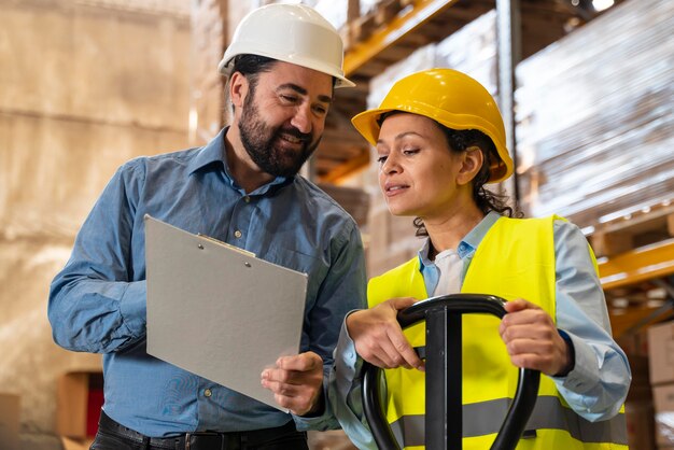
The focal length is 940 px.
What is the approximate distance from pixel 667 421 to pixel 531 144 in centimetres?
140

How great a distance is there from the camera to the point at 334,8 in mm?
5898

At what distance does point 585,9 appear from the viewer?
18.2 feet

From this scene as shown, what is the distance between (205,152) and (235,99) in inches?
9.8

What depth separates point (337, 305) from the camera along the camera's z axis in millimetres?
2717

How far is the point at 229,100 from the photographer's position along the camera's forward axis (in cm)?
306

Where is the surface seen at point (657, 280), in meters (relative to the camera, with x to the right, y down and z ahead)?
(1.60, 0.28, 4.71)

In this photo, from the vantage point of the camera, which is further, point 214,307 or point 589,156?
point 589,156

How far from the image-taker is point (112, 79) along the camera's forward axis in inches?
467

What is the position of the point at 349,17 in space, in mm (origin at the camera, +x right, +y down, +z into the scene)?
(75, -1258, 5734)

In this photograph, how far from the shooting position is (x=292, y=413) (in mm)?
2395

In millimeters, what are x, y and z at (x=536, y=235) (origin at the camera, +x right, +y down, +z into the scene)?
(484, 25, 2287)

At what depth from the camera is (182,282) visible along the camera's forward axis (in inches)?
84.4

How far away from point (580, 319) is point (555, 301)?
3.8 inches

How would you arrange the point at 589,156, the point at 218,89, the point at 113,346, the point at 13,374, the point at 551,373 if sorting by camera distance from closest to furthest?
the point at 551,373, the point at 113,346, the point at 589,156, the point at 218,89, the point at 13,374

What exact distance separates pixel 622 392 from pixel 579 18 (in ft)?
12.7

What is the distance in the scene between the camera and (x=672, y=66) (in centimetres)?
377

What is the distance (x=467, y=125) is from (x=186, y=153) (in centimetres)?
90

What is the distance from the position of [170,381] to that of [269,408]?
0.92 ft

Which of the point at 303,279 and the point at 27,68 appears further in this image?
the point at 27,68

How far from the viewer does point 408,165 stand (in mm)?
2455

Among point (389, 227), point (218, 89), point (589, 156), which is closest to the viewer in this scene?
point (589, 156)

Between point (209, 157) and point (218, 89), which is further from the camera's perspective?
point (218, 89)
